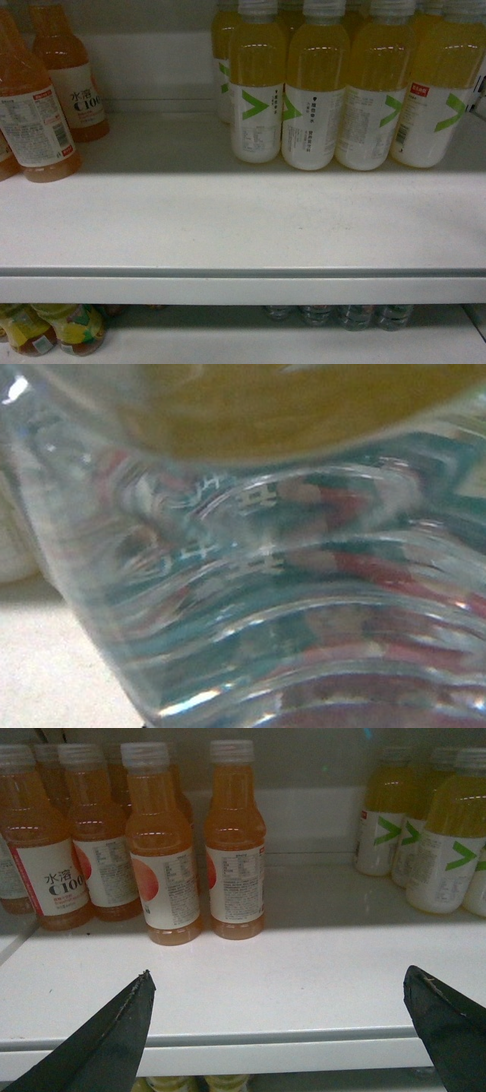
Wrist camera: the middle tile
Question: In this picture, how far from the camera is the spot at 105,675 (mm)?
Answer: 315 mm.

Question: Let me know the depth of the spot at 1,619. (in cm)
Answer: 37.0 cm.

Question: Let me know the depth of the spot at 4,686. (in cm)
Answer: 32.4 cm.

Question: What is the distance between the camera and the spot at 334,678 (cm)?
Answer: 8.8 cm.

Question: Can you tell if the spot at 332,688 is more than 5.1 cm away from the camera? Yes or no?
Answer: Yes.

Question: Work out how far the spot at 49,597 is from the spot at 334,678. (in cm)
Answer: 31.9 cm.

